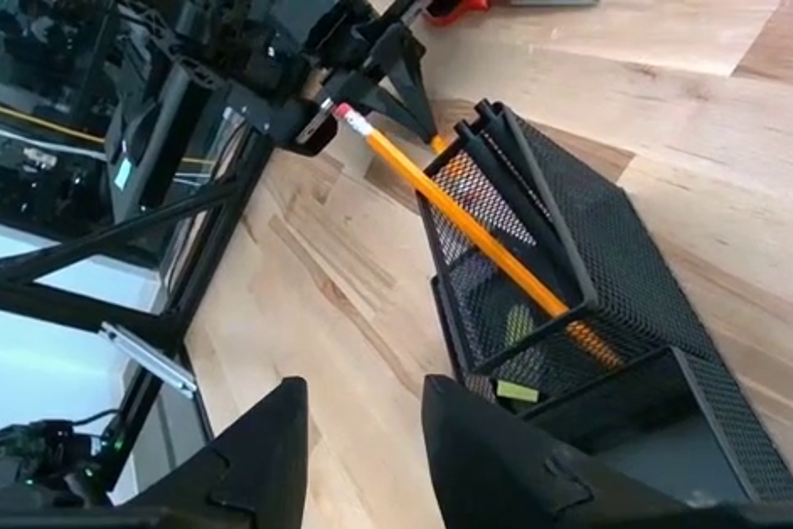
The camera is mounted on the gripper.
How far forward, along the gripper's axis, is the orange pencil at [394, 157] from the tips of the jaws? Roughly is fine. Don't use digits. Sixteen centimetres
Is it a move to the right to line the TCP up with the orange pencil at [394, 157]? Yes
What's the image-vertical offset of the orange pencil at [394, 157] from the gripper's line in the wrist camera? Roughly is fine. Don't use digits. Three centimetres up
